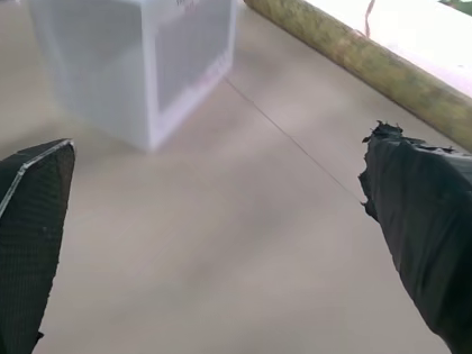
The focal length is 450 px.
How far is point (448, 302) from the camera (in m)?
0.072
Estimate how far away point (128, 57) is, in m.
0.345
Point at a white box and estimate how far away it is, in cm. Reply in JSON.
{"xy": [148, 53], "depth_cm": 33.9}
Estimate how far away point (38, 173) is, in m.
0.081
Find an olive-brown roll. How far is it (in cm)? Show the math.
Pixel: (372, 62)
Endpoints: (368, 84), (389, 50)
Span in pixels = sqrt((389 - 368)**2 + (84 - 50)**2) = 40 px
True span ~ 4.2 cm
Distance from the camera = focal length * true span / span in pixels = 450 * 4.2 / 40 = 47.2 cm
